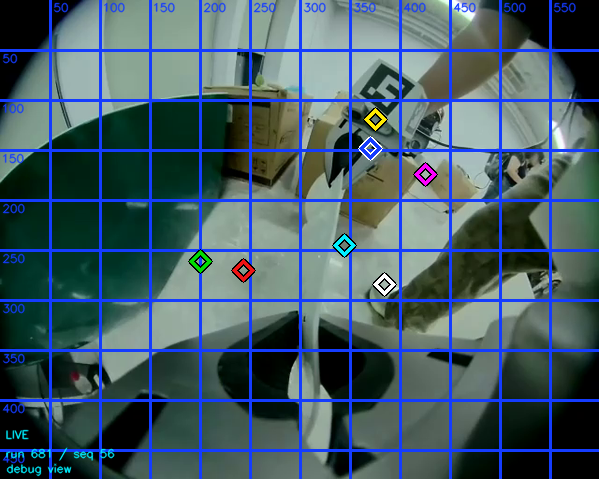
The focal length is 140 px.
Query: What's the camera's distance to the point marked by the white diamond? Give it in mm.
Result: Its depth is about 585 millimetres.
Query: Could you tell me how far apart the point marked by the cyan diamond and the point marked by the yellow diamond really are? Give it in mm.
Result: ~635 millimetres
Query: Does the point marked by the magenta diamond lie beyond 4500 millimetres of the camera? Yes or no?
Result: No.
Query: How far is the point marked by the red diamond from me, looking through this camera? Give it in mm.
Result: It's 540 millimetres away.
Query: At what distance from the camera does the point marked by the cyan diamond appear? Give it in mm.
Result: Around 741 millimetres.
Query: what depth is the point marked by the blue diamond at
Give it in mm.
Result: It's roughly 183 millimetres from the lens.
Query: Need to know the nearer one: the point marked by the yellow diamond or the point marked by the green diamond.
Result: It looks like the point marked by the yellow diamond is nearer.
